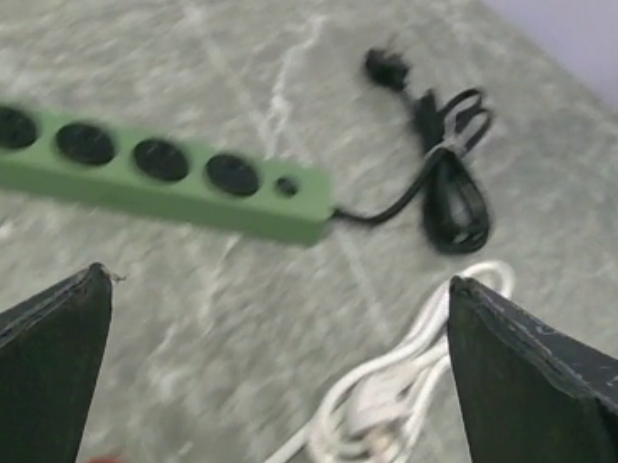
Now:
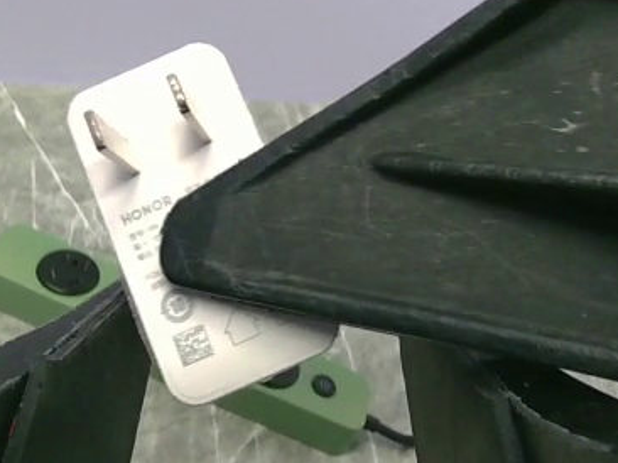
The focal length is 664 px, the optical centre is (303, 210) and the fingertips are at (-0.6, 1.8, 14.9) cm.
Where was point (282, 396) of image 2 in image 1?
[249, 203]
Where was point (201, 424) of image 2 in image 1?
[179, 246]
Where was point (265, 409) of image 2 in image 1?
[236, 220]
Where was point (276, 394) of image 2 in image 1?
[242, 204]
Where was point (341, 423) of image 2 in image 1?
[309, 218]
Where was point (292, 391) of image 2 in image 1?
[258, 197]
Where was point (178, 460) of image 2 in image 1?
[167, 281]
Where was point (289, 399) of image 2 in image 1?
[256, 205]
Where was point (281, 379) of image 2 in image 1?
[241, 189]
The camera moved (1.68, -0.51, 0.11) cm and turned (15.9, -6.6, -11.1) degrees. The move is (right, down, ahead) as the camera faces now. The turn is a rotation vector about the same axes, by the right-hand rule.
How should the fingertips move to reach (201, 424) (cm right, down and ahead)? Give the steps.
In image 1: (179, 246)
Lens distortion: small
With the camera's turn undone = (179, 246) rotated by (-15.9, 6.6, 11.1) degrees = (230, 417)
Shift in x = 230 - 201 = 29 px
Pixels from centre = 230 - 303 = -73 px
Depth = (focal length * move right - pixels from centre * move ahead) / shift = (664 * 1.68 - (-73) * 0.11) / 29 = (1115.52 - (-8.03)) / 29 = 1123.55 / 29 = 38.7 cm
Right of the camera = (x - centre x) * depth / focal length = (201 - 303) * 38.7 / 664 = -5.9 cm
Down from the camera = (y - centre y) * depth / focal length = (424 - 210) * 38.7 / 664 = 12.5 cm
From the fingertips = (right, down, depth) - fingertips = (-5.9, 12.5, 38.7) - (-0.6, 1.8, 14.9) = (-5.3, 10.7, 23.8) cm
Is that point where the fingertips would close? no
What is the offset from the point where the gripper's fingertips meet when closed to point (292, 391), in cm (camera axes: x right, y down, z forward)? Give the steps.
In image 1: (258, 197)
Lens distortion: small
With the camera's turn undone = (258, 197) rotated by (-15.9, 6.6, 11.1) degrees = (320, 383)
Shift in x = 320 - 292 = 28 px
Pixels from centre = 320 - 303 = 17 px
Depth = (focal length * move right - pixels from centre * move ahead) / shift = (664 * 1.68 - 17 * 0.11) / 28 = (1115.52 - 1.87) / 28 = 1113.65 / 28 = 39.8 cm
Right of the camera = (x - centre x) * depth / focal length = (292 - 303) * 39.8 / 664 = -0.7 cm
Down from the camera = (y - centre y) * depth / focal length = (391 - 210) * 39.8 / 664 = 10.8 cm
From the fingertips = (right, down, depth) - fingertips = (-0.7, 10.8, 39.8) - (-0.6, 1.8, 14.9) = (-0.1, 9.0, 24.9) cm
Is that point where the fingertips would close? no
